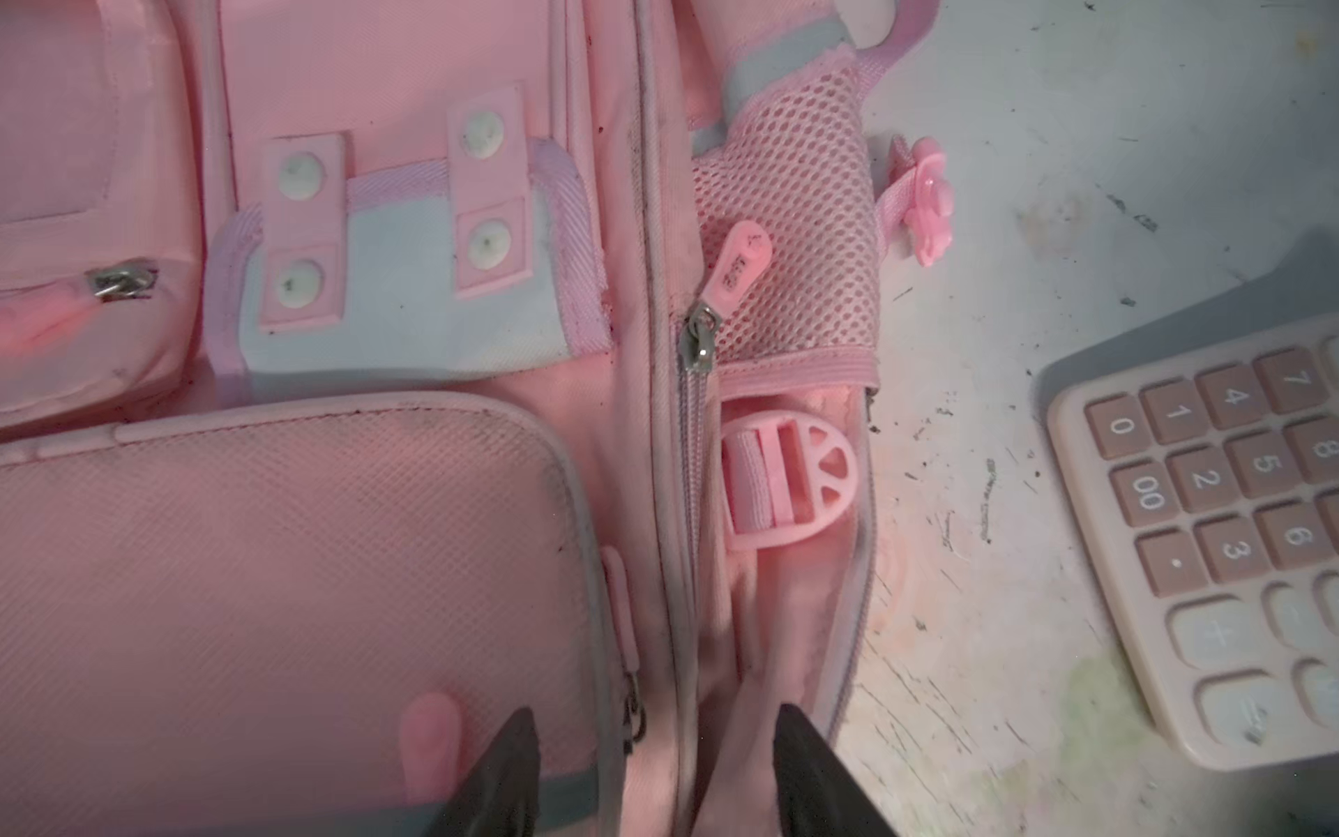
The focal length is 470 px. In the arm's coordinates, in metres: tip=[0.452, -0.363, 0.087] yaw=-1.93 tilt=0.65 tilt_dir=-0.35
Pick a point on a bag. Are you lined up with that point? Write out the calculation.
Bag: pixel (434, 457)
Spot straight below the gripper: (648, 705)
Offset right in the image ≈ -0.052 m
Offset up in the image ≈ 0.053 m
Image right, in the arm's axes = (cos(yaw), sin(yaw)) = (cos(-1.93), sin(-1.93)) = (-0.352, -0.936)
Image up, in the arm's axes = (-sin(yaw), cos(yaw)) = (0.936, -0.352)
Move = offset right · image right + offset up · image up = -0.052 · (-0.352, -0.936) + 0.053 · (0.936, -0.352) = (0.068, 0.030) m
Goal = tip + move = (0.452, -0.363) + (0.068, 0.030) = (0.520, -0.333) m
Distance to move = √(0.068² + 0.030²) = 0.074 m
Lined up (within 0.02 m)? 0.074 ≥ 0.02, so no
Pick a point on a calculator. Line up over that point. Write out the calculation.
Calculator: pixel (1197, 443)
Spot straight below the gripper: (648, 705)
Offset right in the image ≈ 0.176 m
Offset up in the image ≈ 0.063 m
Image right, in the arm's axes = (cos(yaw), sin(yaw)) = (cos(-1.93), sin(-1.93)) = (-0.352, -0.936)
Image up, in the arm's axes = (-sin(yaw), cos(yaw)) = (0.936, -0.352)
Move = offset right · image right + offset up · image up = 0.176 · (-0.352, -0.936) + 0.063 · (0.936, -0.352) = (-0.003, -0.187) m
Goal = tip + move = (0.452, -0.363) + (-0.003, -0.187) = (0.449, -0.550) m
Distance to move = √((-0.003)² + (-0.187)²) = 0.187 m
Lined up to begin with (within 0.02 m)? 0.187 ≥ 0.02, so no
